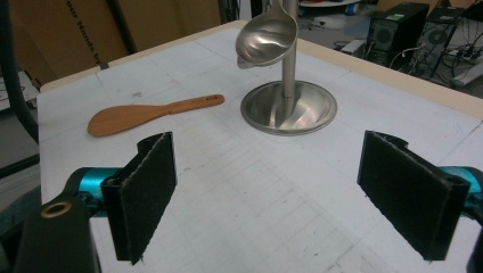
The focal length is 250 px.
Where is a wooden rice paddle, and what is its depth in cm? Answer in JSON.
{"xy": [120, 117], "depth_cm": 40.0}
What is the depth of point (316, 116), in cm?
35.1
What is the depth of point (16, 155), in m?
1.362
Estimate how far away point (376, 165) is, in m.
0.087
